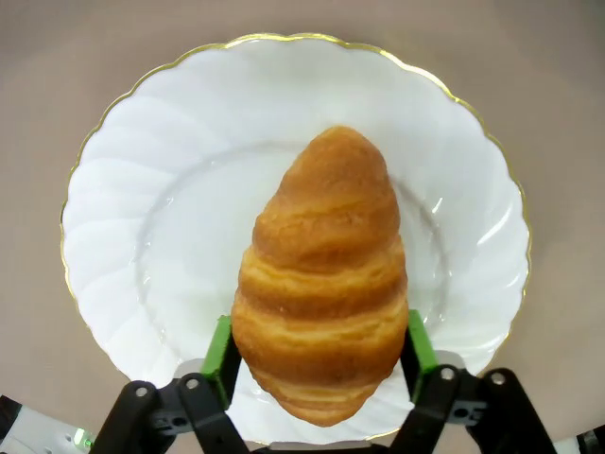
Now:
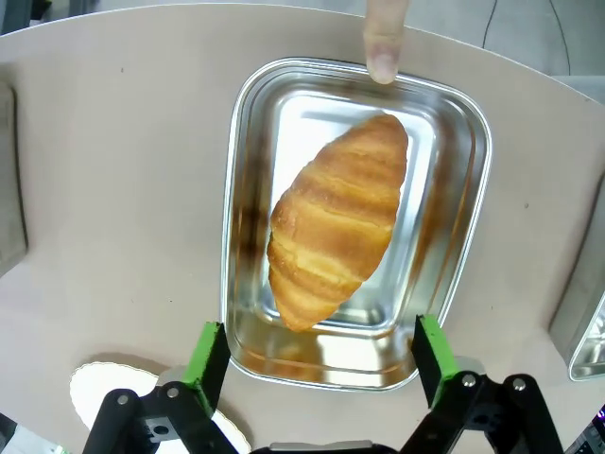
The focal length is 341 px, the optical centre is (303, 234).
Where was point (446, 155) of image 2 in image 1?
out of view
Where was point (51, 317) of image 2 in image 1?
[50, 42]
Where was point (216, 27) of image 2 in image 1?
out of view
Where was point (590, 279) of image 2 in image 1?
out of view
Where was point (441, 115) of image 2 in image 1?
out of view
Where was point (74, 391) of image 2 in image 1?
[73, 237]
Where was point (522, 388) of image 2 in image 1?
on the gripper
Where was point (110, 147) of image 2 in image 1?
out of view
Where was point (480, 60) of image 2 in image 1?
out of view
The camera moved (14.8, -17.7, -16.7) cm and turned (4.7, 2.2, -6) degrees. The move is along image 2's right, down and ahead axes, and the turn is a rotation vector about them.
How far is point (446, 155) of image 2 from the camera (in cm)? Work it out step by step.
In image 1: out of view, so can't triangulate
Estimated depth ≈ 18.7 cm
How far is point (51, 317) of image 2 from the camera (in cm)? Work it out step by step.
In image 1: (50, 42)
Lens distortion: too large to triangulate
Estimated depth ≈ 27.7 cm
